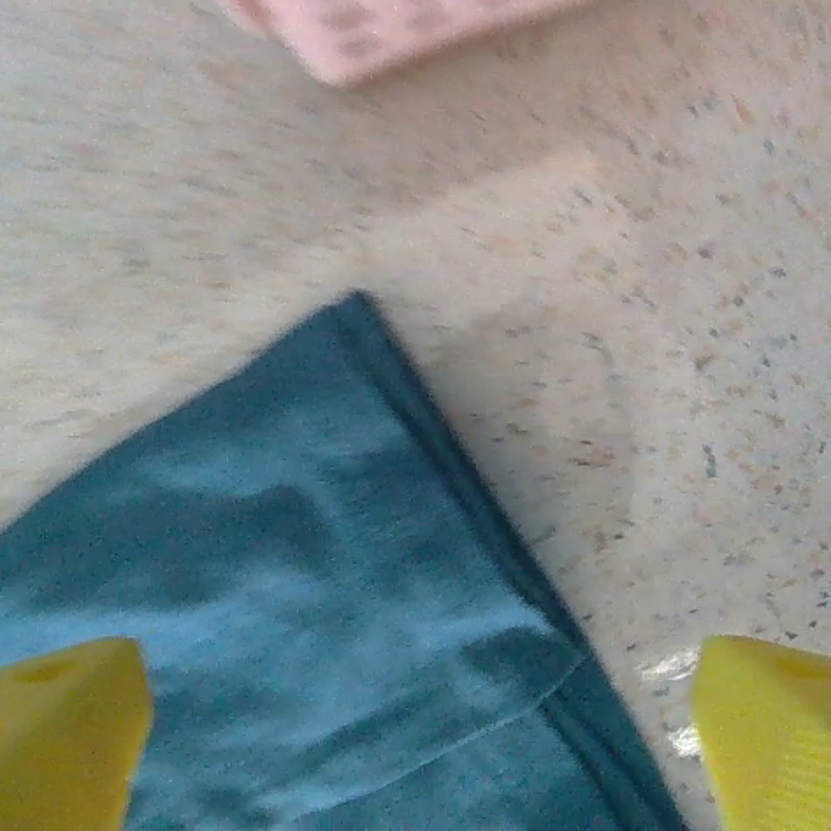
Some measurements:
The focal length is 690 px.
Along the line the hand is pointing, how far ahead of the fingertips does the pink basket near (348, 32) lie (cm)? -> 8.9 centimeters
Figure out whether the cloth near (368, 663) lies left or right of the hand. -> left
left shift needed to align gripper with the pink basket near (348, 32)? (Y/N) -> Y
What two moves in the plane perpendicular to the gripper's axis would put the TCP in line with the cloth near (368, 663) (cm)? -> 1.2 centimeters left and 6.2 centimeters down
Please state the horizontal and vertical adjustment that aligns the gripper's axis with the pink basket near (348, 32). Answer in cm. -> 1.4 centimeters left and 8.1 centimeters up
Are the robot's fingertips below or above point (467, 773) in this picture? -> above
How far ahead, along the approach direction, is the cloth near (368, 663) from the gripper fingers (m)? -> 0.061 meters
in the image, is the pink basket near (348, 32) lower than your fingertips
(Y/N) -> N
